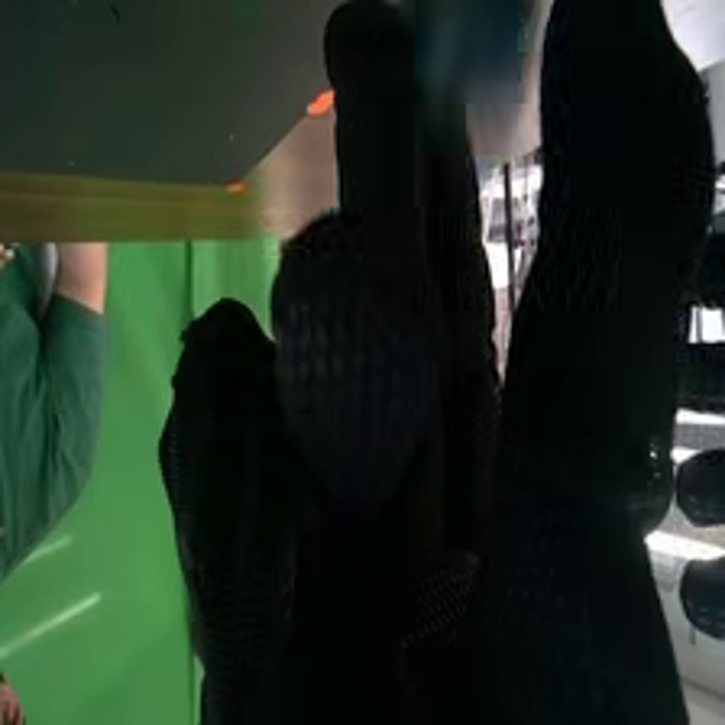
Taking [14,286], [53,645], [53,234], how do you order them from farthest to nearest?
1. [53,645]
2. [14,286]
3. [53,234]

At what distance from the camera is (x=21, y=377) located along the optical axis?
66.6cm

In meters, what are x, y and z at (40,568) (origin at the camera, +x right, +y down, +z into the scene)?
(-0.824, 0.296, 0.916)

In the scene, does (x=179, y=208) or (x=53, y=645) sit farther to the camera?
(x=53, y=645)

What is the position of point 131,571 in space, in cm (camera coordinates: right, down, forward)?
(-69.9, 35.3, 107.6)

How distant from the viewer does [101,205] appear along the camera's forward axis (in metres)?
0.27

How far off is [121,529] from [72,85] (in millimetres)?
1135

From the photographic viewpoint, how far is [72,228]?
0.947 feet

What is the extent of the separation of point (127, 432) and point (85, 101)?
1110mm

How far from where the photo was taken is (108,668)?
102.6 centimetres

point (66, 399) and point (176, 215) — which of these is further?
point (66, 399)

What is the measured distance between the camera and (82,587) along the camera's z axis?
38.83 inches

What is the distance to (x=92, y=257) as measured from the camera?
751 millimetres

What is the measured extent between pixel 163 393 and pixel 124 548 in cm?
28.2

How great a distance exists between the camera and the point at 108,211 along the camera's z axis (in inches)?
11.00

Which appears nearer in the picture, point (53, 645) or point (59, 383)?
point (59, 383)

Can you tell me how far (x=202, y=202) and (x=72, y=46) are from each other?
0.557ft

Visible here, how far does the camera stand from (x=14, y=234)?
0.898ft

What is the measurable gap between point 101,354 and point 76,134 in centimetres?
72.8

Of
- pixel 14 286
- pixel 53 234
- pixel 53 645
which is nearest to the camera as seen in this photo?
pixel 53 234

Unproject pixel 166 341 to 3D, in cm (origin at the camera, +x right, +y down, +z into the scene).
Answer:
(-65.7, -3.5, 119.7)

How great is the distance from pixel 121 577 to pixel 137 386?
0.32m

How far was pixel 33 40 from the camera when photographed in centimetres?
13.8
